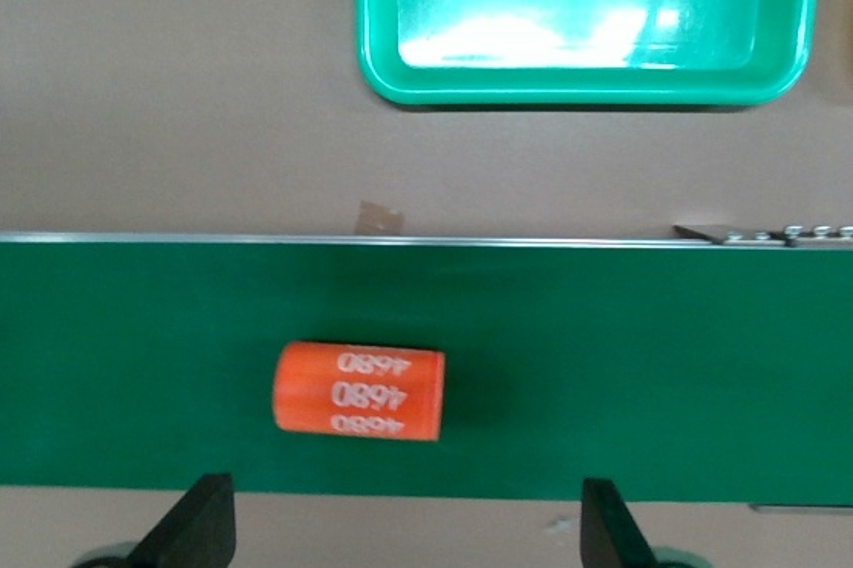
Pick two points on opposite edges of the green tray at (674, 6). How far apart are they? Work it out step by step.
Actual span ≈ 25.1 cm
Opposite edges: (357, 6), (813, 6)
Span in the image = 813 - 357 = 456 px
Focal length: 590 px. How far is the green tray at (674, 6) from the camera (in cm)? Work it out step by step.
Distance from the camera = focal length * actual span / span in the image = 590 * 25.1 / 456 = 32.5 cm
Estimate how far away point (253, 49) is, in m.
0.359
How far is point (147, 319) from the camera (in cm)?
32.4
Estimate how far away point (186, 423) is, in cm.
33.7
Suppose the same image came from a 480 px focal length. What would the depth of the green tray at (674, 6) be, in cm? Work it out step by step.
Distance from the camera = focal length * actual span / span in the image = 480 * 25.1 / 456 = 26.4 cm
